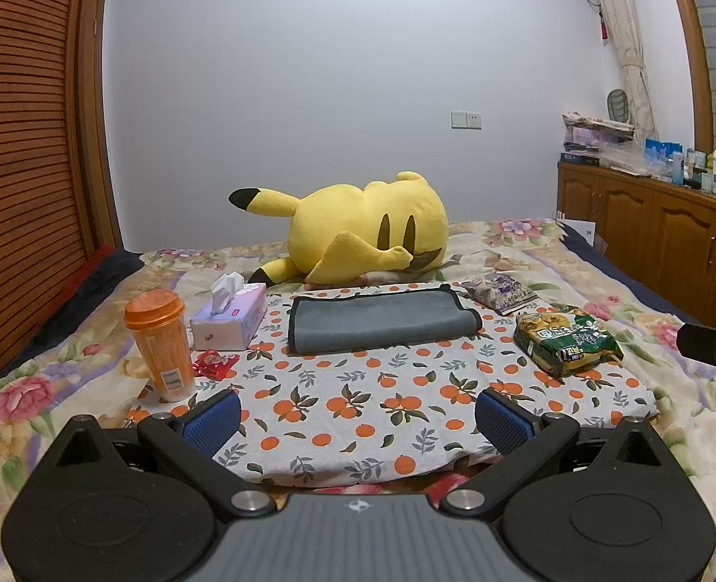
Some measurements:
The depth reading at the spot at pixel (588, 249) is 1015 millimeters.
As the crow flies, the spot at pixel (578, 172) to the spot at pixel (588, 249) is 961 millimeters.
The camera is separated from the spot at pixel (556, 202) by 1946 millimeters.
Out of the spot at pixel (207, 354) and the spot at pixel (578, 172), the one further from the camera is the spot at pixel (578, 172).
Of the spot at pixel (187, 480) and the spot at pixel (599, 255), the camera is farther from the spot at pixel (599, 255).
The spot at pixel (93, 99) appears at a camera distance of 1387 millimeters.
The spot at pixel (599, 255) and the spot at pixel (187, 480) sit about 1219 millimeters from each other.
